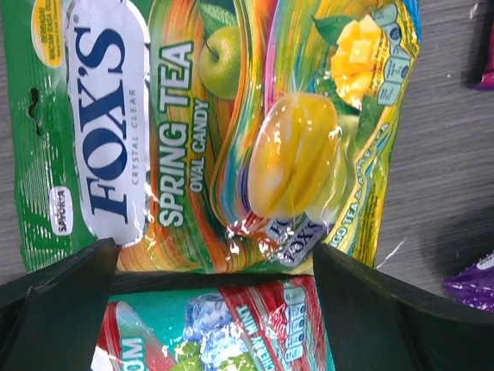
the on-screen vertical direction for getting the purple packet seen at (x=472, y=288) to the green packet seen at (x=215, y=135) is up
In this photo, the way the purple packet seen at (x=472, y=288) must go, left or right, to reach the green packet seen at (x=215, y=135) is left.
